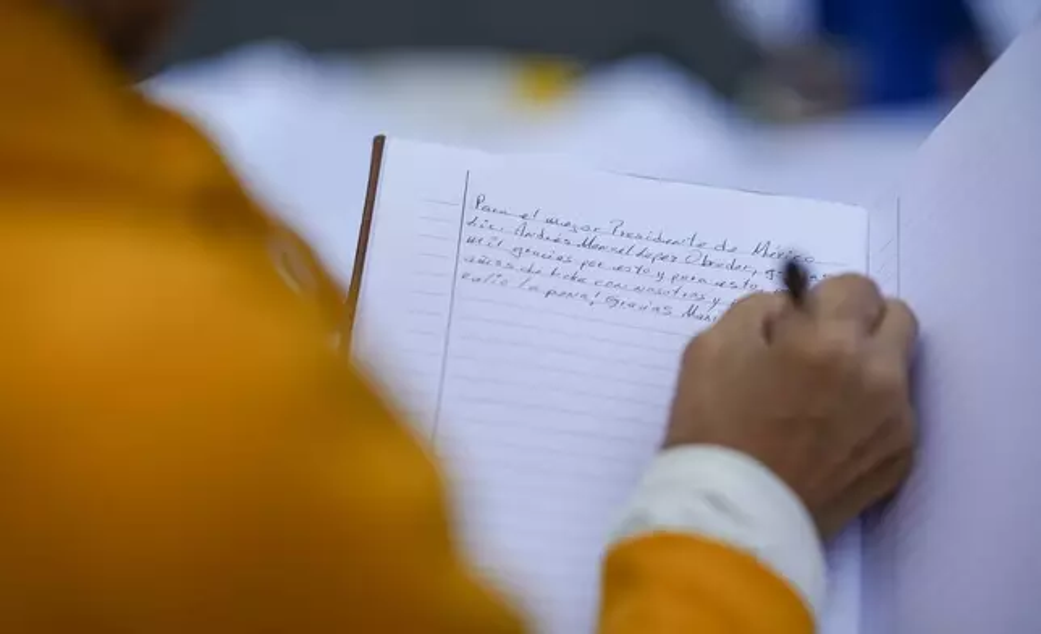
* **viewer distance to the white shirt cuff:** 65.5 centimetres
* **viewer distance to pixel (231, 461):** 55.5 centimetres
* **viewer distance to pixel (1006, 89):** 71.3 centimetres
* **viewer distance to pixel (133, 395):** 54.7 centimetres
